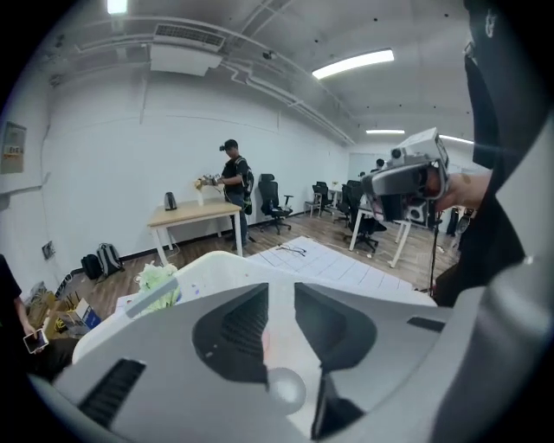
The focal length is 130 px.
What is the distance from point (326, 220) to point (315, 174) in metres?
1.509

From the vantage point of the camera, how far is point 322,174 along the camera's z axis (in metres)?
4.197

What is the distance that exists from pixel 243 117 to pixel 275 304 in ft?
9.545

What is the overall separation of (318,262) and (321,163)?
4200 millimetres

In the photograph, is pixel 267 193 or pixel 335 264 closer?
pixel 335 264

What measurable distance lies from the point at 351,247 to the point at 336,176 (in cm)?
374.8

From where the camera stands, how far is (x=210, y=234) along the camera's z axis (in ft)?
7.578

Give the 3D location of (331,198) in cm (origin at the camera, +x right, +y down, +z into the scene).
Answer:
(185.0, -78.7, 449.9)

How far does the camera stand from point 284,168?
3.064 m

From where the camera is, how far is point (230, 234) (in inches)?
100.34

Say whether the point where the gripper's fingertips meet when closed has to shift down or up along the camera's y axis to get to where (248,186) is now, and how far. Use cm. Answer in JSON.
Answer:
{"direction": "up", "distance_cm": 53.8}

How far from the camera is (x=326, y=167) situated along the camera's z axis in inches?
167.76

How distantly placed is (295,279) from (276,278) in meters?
0.028

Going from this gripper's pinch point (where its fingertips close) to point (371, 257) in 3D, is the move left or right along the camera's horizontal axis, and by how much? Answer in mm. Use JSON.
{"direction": "right", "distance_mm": 1532}

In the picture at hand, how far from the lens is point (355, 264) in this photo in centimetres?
53.6

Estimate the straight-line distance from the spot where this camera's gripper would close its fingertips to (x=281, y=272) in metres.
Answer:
0.072

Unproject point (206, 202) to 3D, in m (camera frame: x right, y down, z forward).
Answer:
(-1.081, -0.259, 1.780)

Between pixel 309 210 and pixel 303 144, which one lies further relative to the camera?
pixel 309 210

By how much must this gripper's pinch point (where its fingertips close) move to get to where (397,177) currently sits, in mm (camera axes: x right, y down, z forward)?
(130, -103, 8)

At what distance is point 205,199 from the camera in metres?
2.047

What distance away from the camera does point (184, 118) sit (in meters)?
1.458

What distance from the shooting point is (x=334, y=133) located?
356.2 cm

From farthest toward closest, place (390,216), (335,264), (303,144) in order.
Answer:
(303,144) > (335,264) > (390,216)

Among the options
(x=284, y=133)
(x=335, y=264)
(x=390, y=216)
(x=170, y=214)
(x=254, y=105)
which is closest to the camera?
(x=390, y=216)

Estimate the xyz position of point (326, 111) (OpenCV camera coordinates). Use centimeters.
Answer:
(144.3, -335.8, 319.7)

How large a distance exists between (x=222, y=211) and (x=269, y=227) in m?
1.650

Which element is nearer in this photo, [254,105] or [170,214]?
[170,214]
